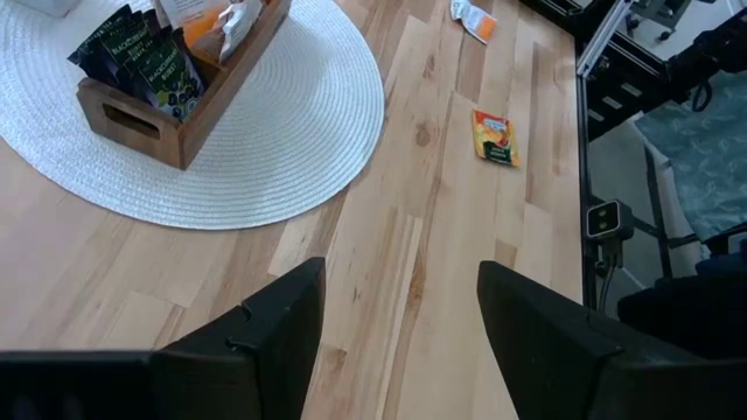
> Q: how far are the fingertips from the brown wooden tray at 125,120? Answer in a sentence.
The brown wooden tray at 125,120 sits 283mm from the gripper's fingertips.
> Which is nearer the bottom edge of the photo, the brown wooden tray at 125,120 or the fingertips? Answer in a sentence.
The fingertips are nearer the bottom of the photo than the brown wooden tray at 125,120.
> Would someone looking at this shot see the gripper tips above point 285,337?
Yes.
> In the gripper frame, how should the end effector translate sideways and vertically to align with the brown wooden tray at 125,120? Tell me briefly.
It's 202mm left and 24mm up in the gripper's frame.
